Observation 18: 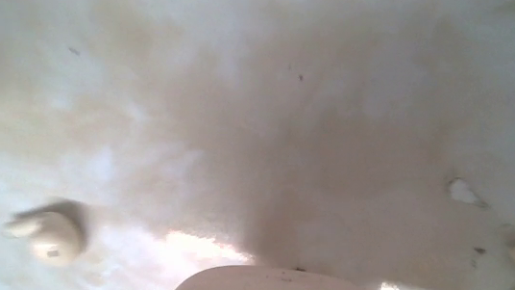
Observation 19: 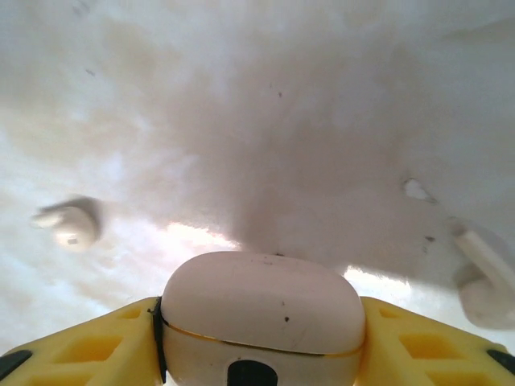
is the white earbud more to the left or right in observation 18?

left

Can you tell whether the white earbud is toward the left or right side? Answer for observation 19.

left

